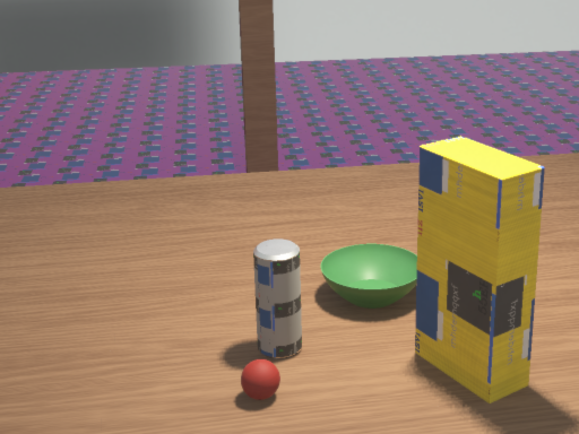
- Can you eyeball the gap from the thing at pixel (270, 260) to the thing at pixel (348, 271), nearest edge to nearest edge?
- 7.8 centimetres
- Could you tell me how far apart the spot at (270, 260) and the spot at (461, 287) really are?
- 21.5 centimetres
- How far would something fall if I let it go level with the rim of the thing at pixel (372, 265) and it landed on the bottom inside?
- 4.0 centimetres
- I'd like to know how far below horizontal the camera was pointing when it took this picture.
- 23°
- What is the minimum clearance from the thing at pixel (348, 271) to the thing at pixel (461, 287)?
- 7.5 centimetres
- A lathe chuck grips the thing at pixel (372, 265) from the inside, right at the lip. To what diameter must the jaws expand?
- 13.4 centimetres
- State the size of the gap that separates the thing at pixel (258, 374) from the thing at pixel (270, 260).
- 5.0 centimetres
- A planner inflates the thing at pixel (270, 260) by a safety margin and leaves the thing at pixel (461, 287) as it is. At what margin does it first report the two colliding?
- 13.5 centimetres
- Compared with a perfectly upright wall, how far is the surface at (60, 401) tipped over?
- 90°
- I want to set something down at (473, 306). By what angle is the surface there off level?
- 90°
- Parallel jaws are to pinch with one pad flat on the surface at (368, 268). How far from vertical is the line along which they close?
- 47°
